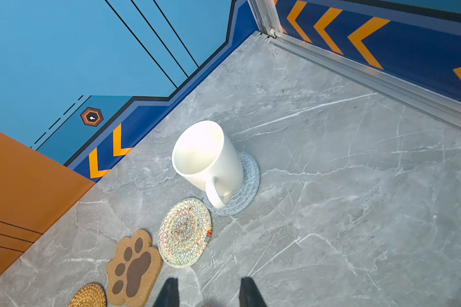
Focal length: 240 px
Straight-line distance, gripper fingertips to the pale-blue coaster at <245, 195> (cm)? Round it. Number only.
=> 27
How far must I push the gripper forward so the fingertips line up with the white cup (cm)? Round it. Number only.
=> 20
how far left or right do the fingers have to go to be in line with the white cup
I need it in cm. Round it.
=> 1 to the right
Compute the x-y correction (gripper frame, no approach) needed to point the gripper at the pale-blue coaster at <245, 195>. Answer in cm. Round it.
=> 5 to the right, 13 down
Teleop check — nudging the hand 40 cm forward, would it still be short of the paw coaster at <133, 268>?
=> no
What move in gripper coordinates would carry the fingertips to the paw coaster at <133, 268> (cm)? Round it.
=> 13 to the left, 26 down, 22 forward
